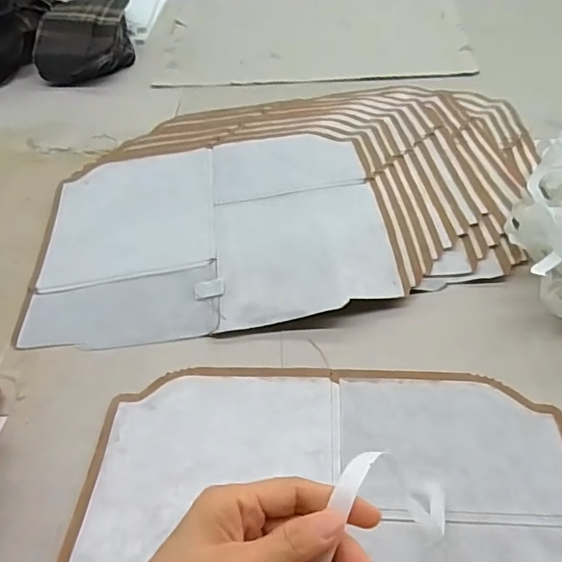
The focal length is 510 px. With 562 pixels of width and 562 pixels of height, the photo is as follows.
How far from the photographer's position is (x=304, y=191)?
2.059 feet

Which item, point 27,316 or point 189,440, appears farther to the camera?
point 27,316

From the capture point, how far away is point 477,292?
21.21 inches

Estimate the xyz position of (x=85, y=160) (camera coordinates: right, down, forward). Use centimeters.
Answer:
(-28.8, -17.6, 76.0)

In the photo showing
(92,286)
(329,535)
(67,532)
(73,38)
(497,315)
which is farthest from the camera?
(73,38)

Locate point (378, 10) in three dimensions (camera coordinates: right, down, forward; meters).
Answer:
(0.197, -0.543, 1.042)

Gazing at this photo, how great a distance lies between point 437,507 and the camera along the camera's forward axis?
0.382 meters

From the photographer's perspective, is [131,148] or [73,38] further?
[73,38]

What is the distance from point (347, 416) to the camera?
0.455 meters

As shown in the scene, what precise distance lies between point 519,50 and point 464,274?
1.913ft

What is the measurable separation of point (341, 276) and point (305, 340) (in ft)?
0.263

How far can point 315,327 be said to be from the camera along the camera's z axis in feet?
1.732

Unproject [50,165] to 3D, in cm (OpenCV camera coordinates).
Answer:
(-34.0, -16.9, 75.9)

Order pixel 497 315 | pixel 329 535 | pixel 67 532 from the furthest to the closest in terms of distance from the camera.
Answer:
1. pixel 497 315
2. pixel 67 532
3. pixel 329 535

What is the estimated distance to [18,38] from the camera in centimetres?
94.9

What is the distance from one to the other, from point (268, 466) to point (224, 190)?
1.186 feet

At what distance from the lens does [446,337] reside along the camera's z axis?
509mm

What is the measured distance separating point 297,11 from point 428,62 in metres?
0.314

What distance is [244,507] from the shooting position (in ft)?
0.806

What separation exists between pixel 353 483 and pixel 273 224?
376 millimetres

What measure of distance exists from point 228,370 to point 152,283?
0.480ft

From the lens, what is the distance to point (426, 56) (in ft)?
3.009

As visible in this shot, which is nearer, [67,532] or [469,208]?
[67,532]
